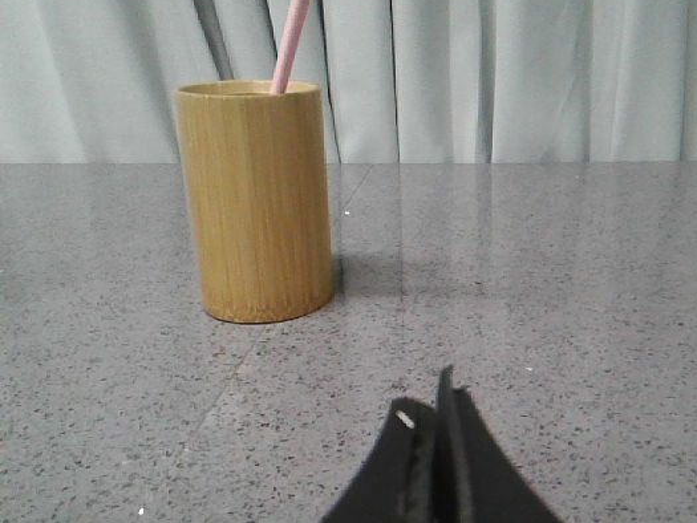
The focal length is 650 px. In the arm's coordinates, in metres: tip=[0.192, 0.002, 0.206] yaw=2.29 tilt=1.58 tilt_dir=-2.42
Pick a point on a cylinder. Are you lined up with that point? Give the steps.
Cylinder: at (258, 202)
Going straight down, the gripper lands: below the image
Gap right in the image ≈ -0.095 m
Gap up in the image ≈ 0.247 m
Image right, in the arm's axes = (cos(yaw), sin(yaw)) = (cos(2.29), sin(2.29)) = (-0.659, 0.752)
Image up, in the arm's axes = (-sin(yaw), cos(yaw)) = (-0.752, -0.659)
Move = gap right * image right + gap up * image up = -0.095 * (-0.659, 0.752) + 0.247 * (-0.752, -0.659) = (-0.123, -0.234) m
Target = tip + move = (0.192, 0.002) + (-0.123, -0.234) = (0.069, -0.232) m
Length of the move = sqrt((-0.123)^2 + (-0.234)^2) = 0.264 m
Lined up (within 0.02 m)? 0.264 >= 0.02, so no
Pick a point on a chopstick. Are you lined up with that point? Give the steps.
Chopstick: at (295, 23)
Going straight down, the gripper lands: below the image
Gap right in the image ≈ -0.062 m
Gap up in the image ≈ 0.247 m
Image right, in the arm's axes = (cos(yaw), sin(yaw)) = (cos(2.29), sin(2.29)) = (-0.659, 0.752)
Image up, in the arm's axes = (-sin(yaw), cos(yaw)) = (-0.752, -0.659)
Move = gap right * image right + gap up * image up = -0.062 * (-0.659, 0.752) + 0.247 * (-0.752, -0.659) = (-0.145, -0.209) m
Target = tip + move = (0.192, 0.002) + (-0.145, -0.209) = (0.047, -0.207) m
Length of the move = sqrt((-0.145)^2 + (-0.209)^2) = 0.254 m
Lined up (within 0.02 m)? 0.254 >= 0.02, so no
